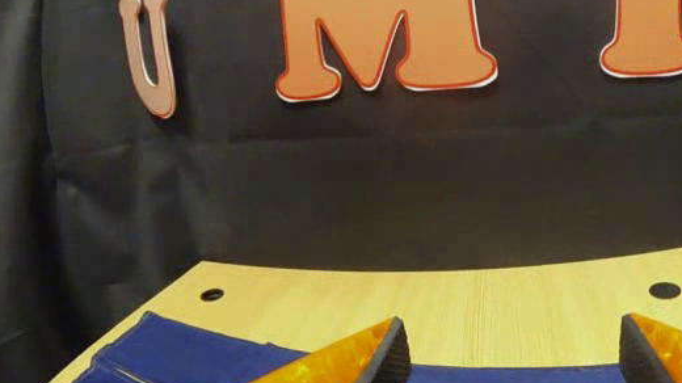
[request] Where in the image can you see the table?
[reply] (446, 312)
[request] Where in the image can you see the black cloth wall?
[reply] (500, 181)
